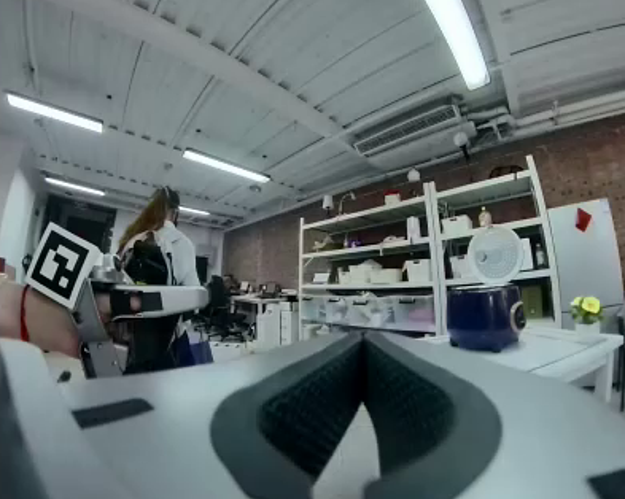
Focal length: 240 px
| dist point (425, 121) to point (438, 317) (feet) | 6 |
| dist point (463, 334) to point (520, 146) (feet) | 8 |
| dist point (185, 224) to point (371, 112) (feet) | 18 |
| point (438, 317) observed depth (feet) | 6 |
